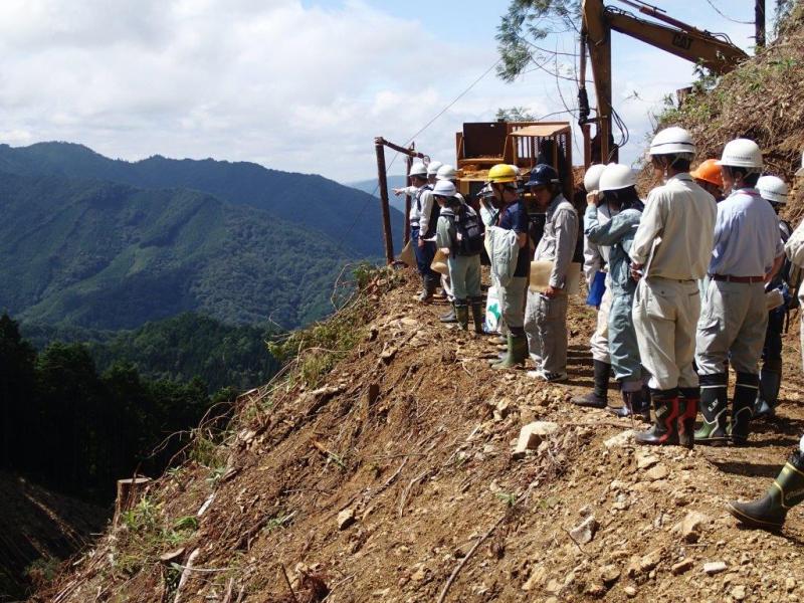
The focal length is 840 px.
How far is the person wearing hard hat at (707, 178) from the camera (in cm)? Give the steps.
Endpoints: (693, 170), (723, 199)
Physical size ≈ 27.0 cm
Apparent size = sqrt((723 - 693)^2 + (199 - 170)^2) = 42 px
Depth = focal length * physical size / apparent size = 840 * 27.0 / 42 = 540.0 cm
